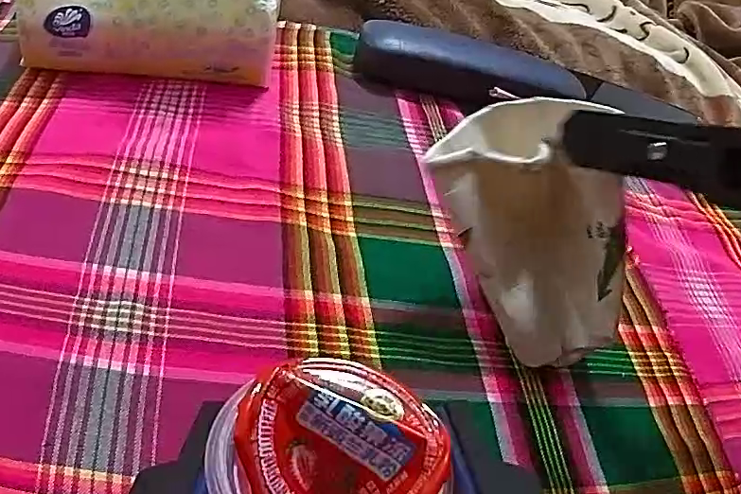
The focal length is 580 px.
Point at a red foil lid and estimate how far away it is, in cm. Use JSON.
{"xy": [342, 454], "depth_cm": 9.7}
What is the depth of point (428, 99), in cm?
31.9
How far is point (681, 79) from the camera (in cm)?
62.7
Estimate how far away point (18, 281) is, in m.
0.172
